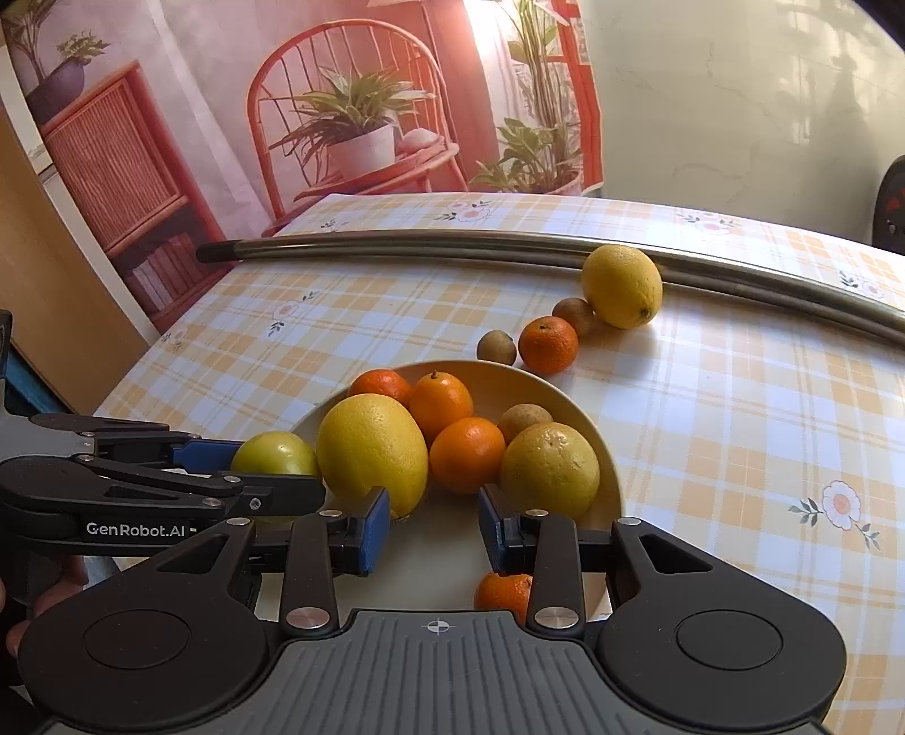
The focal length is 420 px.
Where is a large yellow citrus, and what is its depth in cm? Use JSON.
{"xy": [371, 447], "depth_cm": 18.8}
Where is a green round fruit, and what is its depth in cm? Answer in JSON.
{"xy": [275, 453], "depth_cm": 19.6}
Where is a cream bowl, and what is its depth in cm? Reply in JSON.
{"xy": [509, 378], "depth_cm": 23.6}
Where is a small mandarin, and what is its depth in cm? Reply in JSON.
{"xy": [501, 594], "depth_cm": 14.9}
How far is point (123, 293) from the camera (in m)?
0.940
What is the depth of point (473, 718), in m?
0.039
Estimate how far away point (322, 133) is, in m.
0.667
